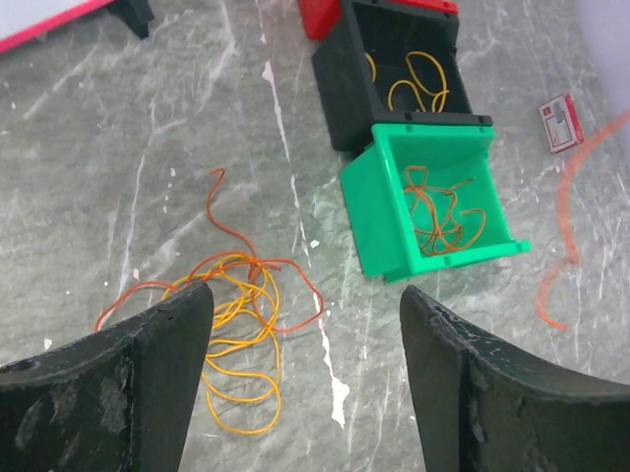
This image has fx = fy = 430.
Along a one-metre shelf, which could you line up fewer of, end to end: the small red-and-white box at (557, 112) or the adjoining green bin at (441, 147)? the adjoining green bin
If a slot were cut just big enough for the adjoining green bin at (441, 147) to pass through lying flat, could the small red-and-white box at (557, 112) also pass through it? yes
